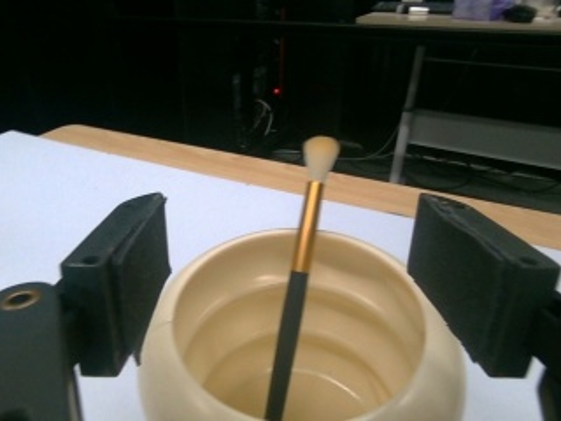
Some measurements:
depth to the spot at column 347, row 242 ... 15.3 cm
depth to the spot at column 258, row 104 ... 188.8 cm
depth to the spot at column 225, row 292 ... 15.4 cm
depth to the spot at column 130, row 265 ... 7.4 cm
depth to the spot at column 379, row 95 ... 160.5 cm
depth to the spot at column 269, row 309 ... 16.9 cm
